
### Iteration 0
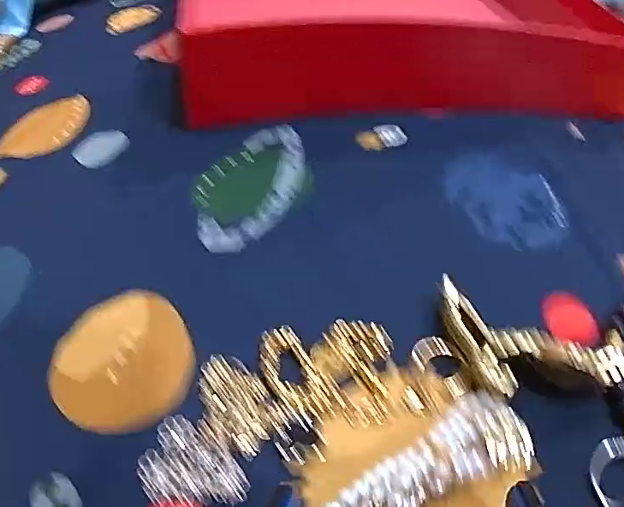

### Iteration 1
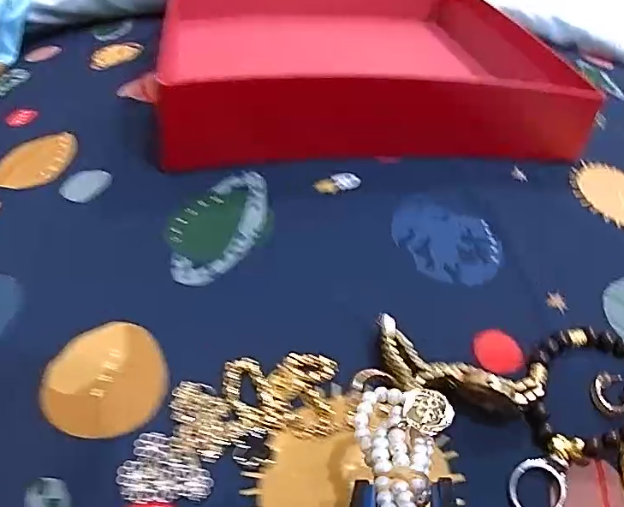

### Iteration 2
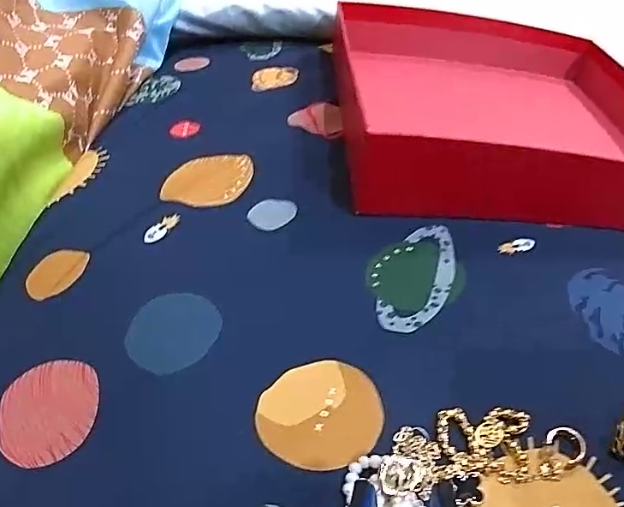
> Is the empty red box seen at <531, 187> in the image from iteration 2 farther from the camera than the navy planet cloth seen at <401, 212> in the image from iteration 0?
yes
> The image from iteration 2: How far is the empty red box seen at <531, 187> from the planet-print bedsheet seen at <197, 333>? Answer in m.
0.178
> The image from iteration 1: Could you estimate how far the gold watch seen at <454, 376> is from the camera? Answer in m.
0.166
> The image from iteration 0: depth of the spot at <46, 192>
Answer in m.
0.204
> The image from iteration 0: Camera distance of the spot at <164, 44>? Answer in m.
0.300
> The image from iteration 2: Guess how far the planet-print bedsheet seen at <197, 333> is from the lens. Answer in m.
0.209
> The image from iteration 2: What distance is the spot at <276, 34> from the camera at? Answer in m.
0.453
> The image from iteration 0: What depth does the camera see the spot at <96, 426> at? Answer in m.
0.133
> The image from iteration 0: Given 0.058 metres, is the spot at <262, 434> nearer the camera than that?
no
